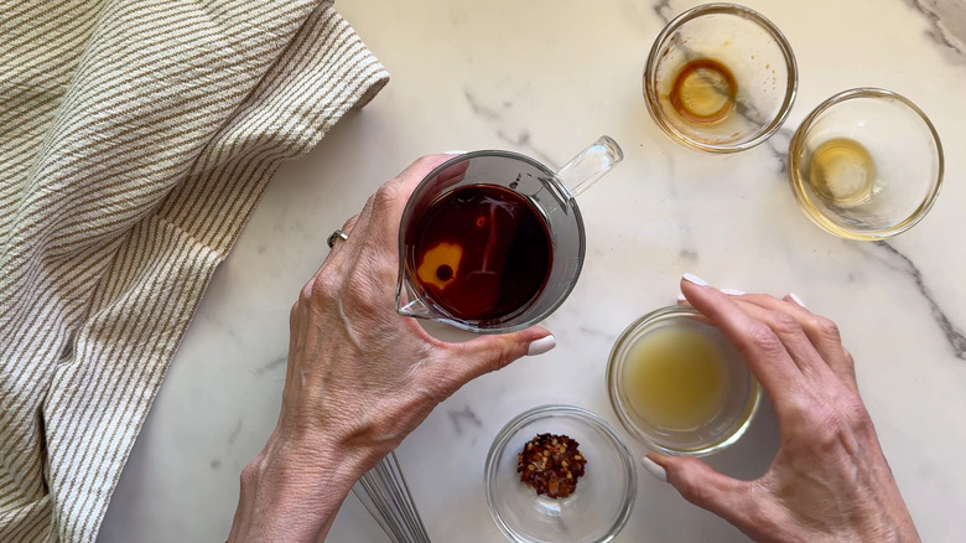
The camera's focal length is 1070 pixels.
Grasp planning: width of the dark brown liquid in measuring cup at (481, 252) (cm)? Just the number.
6.4
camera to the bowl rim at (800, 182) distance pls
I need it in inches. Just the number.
21.2
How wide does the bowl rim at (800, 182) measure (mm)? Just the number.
77
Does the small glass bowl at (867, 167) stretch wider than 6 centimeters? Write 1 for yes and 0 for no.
1
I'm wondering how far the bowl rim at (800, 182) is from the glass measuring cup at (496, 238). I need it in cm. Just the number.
16.9
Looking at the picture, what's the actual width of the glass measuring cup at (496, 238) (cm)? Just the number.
8.1
